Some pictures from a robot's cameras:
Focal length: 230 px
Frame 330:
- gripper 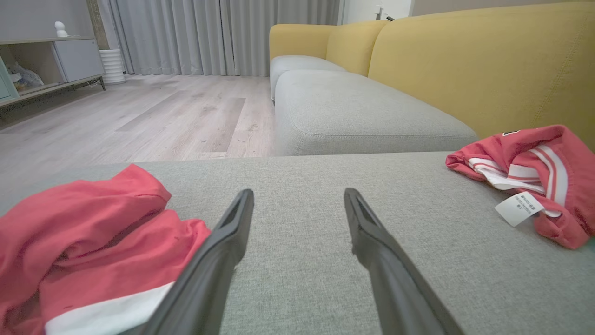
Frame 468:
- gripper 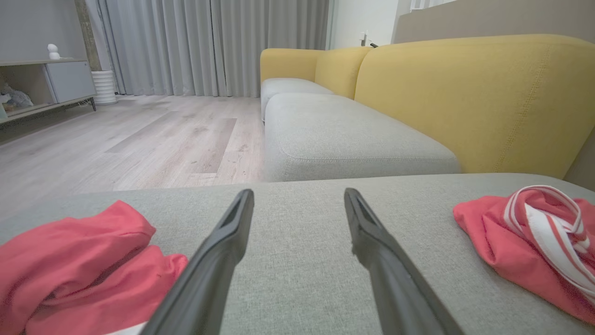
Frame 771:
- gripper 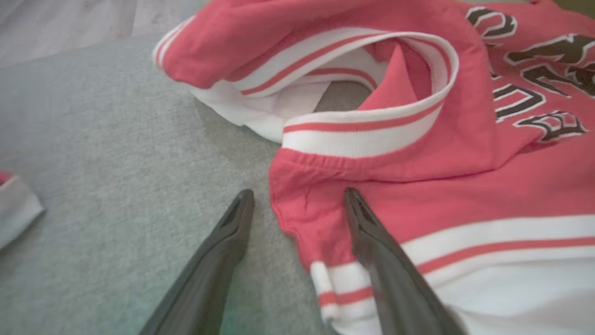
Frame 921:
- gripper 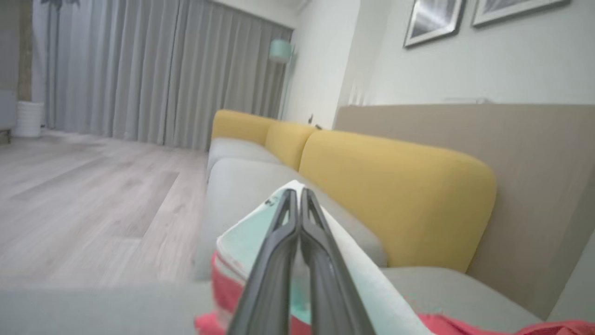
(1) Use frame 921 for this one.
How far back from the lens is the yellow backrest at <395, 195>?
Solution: 31.2 in
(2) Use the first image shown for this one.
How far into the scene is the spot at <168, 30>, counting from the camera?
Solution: 112.2 in
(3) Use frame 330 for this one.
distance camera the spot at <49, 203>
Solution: 5.9 in
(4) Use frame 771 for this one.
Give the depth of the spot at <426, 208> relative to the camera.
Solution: 3.8 in
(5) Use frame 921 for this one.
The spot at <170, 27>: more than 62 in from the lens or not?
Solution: yep
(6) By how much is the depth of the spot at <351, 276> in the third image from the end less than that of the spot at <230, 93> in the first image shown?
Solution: 80.9 in
